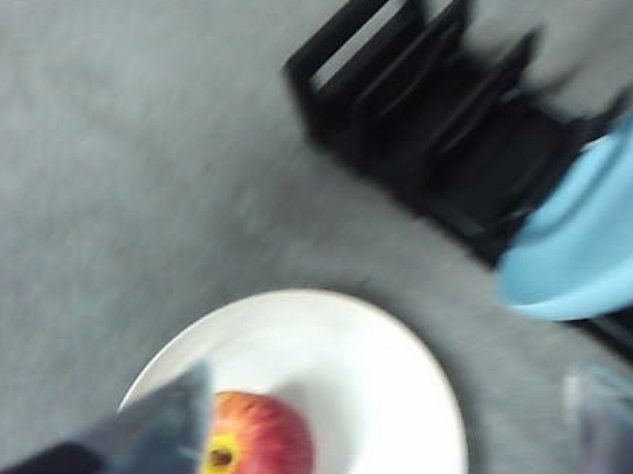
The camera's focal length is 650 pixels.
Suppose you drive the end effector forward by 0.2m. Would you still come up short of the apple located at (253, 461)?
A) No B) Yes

A

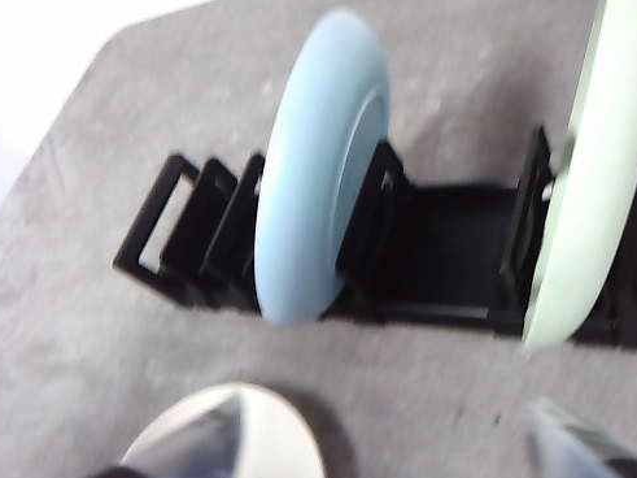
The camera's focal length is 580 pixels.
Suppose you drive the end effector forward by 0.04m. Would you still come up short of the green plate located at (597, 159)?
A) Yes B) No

A

